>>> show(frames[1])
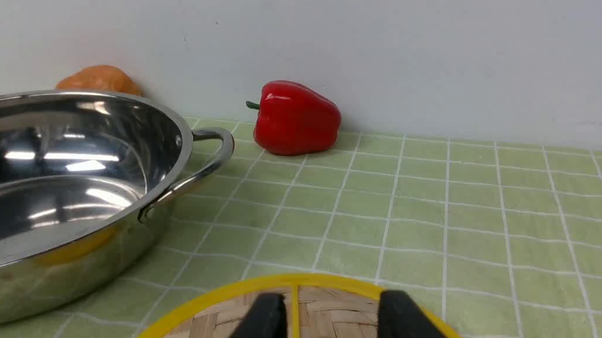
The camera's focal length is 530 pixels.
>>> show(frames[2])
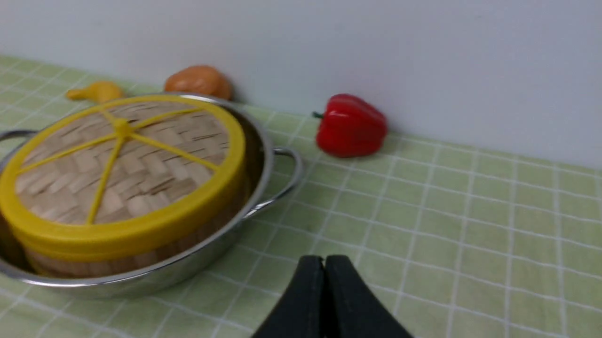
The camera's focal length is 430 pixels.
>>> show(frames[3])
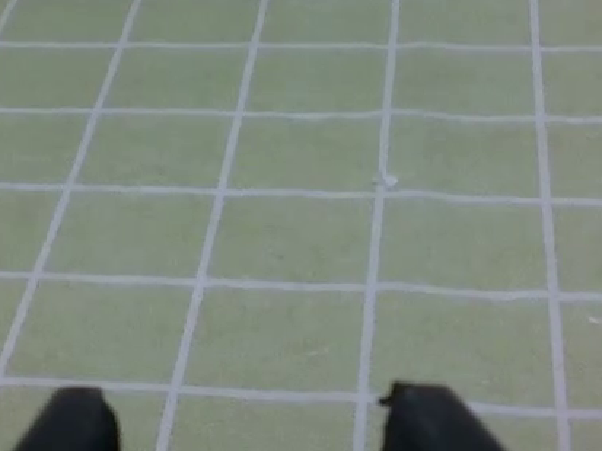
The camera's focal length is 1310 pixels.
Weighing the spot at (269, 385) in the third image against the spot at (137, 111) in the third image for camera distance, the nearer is the spot at (269, 385) in the third image.
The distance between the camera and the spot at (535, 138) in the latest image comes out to 40cm.
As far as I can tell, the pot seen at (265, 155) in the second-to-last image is 43cm from the camera.
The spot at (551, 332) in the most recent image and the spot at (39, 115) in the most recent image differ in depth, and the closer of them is the spot at (551, 332) in the most recent image.
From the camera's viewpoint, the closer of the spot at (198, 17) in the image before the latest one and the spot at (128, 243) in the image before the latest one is the spot at (128, 243) in the image before the latest one.
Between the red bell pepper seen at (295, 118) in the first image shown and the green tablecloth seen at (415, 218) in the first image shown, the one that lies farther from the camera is the red bell pepper.
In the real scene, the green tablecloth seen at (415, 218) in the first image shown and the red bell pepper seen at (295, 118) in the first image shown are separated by 15cm, point to point.
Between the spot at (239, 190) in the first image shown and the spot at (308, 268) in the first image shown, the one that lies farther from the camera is the spot at (239, 190) in the first image shown.
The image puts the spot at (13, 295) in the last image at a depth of 35cm.
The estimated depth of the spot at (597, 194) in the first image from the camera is 45cm.
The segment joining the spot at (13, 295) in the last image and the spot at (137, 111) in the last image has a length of 9cm.
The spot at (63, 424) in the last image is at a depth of 11cm.
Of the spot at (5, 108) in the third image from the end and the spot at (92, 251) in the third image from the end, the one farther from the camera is the spot at (5, 108) in the third image from the end.
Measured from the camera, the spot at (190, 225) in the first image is 45cm away.
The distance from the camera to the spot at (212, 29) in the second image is 56cm.
